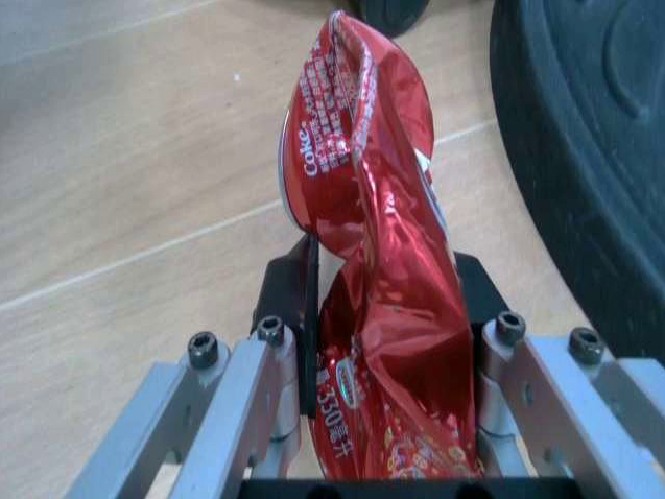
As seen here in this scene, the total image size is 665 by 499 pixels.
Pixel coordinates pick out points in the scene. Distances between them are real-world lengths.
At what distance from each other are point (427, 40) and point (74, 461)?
0.794 feet

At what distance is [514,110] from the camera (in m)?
0.17

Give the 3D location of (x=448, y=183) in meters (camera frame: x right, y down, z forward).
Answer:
(0.060, -0.026, 0.176)

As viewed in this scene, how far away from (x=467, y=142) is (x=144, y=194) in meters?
0.17

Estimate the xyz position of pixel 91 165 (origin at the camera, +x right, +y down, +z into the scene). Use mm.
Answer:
(-131, -34, 181)

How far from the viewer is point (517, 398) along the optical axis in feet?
0.26

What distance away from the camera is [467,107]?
7.55 inches

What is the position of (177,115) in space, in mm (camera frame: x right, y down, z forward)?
(-88, -57, 192)

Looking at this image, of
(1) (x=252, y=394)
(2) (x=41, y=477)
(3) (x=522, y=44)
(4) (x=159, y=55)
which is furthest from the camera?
(4) (x=159, y=55)

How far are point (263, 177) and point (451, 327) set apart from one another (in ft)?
0.39

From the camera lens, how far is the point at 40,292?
0.16 metres

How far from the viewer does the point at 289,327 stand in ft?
0.31

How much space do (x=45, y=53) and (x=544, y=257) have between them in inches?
11.83

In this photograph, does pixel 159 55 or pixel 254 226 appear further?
pixel 159 55

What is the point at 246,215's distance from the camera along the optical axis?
17.0 centimetres

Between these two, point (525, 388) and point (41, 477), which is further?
point (41, 477)

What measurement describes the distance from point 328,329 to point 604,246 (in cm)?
11.7

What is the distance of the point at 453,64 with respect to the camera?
0.666ft

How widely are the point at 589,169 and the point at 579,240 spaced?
0.02m

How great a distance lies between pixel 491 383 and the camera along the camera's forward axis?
0.09 meters

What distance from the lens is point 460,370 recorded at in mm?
89

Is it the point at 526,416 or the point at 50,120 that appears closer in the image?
the point at 526,416

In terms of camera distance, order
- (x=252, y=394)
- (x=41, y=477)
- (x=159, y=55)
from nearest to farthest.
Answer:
(x=252, y=394) < (x=41, y=477) < (x=159, y=55)
